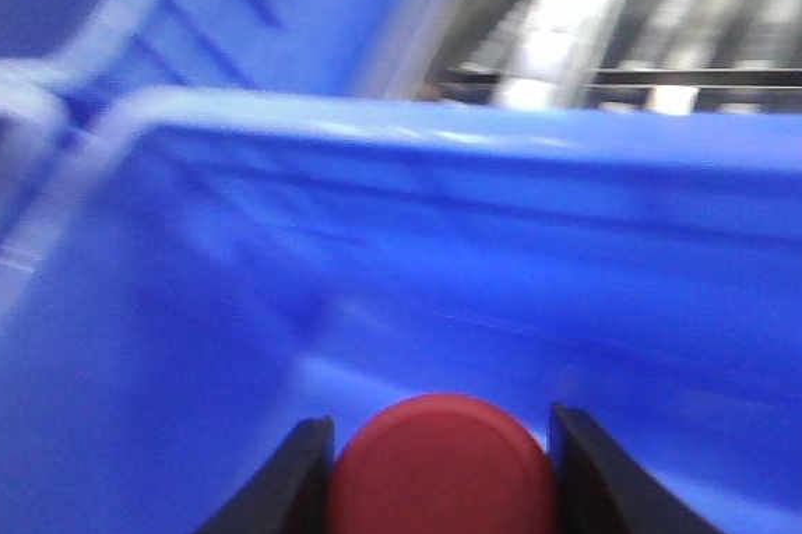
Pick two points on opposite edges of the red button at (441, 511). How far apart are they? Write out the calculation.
Physical span ≈ 3.3 cm
Edges: (329, 511), (556, 511)
Apparent span = 556 - 329 = 227 px
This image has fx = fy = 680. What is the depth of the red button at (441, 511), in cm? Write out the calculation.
Depth = focal length * physical span / apparent span = 680 * 3.3 / 227 = 9.9 cm
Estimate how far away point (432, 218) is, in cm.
25.7
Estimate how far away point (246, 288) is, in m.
0.360
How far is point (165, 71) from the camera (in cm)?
34.3
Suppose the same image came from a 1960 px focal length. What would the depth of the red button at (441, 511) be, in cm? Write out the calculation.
Depth = focal length * physical span / apparent span = 1960 * 3.3 / 227 = 28.5 cm
